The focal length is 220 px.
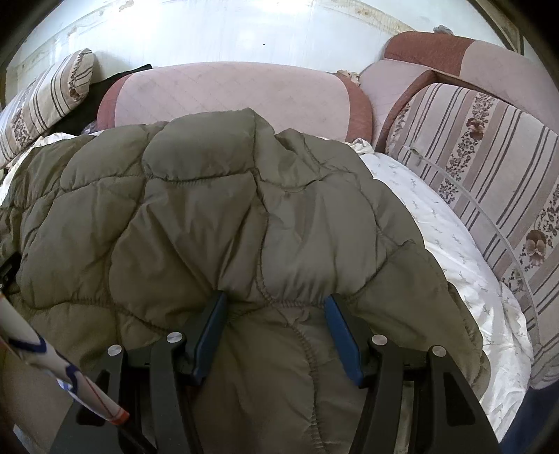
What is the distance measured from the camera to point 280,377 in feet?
0.293

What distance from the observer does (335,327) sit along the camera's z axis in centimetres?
9.4

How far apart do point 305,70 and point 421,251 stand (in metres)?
0.618

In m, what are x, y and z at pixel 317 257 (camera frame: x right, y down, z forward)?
(0.023, 0.009, 0.118)

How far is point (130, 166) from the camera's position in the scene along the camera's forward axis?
4.92 inches

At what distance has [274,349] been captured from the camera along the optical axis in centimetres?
9.9

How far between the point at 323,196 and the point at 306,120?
1.423ft

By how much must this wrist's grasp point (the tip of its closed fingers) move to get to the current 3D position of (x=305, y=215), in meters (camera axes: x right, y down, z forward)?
(0.017, -0.053, 0.005)

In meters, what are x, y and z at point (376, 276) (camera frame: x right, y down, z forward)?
(0.060, 0.021, 0.119)

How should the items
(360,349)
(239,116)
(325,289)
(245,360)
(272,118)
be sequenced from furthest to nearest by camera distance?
(272,118) > (239,116) > (325,289) > (245,360) > (360,349)

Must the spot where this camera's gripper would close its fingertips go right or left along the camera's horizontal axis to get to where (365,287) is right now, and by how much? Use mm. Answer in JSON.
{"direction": "right", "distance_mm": 50}

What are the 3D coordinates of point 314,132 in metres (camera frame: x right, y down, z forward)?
(0.096, -0.278, 0.495)

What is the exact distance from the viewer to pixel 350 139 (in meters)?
0.522

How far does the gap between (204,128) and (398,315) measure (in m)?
0.179

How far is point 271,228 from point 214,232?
0.113ft

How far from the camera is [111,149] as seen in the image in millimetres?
123

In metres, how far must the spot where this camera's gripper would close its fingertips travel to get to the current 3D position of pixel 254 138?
0.122

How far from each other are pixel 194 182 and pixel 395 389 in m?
0.146

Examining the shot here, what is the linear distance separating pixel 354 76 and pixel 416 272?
83.1 cm

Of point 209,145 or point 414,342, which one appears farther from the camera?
point 209,145

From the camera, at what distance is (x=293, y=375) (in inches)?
3.54

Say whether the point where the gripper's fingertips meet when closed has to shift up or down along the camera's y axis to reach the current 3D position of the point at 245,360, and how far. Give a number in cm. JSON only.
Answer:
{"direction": "down", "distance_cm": 2.2}

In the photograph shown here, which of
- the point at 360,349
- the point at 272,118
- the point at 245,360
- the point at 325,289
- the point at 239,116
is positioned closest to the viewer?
the point at 360,349

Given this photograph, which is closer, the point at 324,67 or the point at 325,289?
the point at 325,289

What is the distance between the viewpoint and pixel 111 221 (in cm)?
10.0

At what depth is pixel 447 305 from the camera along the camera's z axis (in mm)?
92

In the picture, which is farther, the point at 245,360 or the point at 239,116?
the point at 239,116
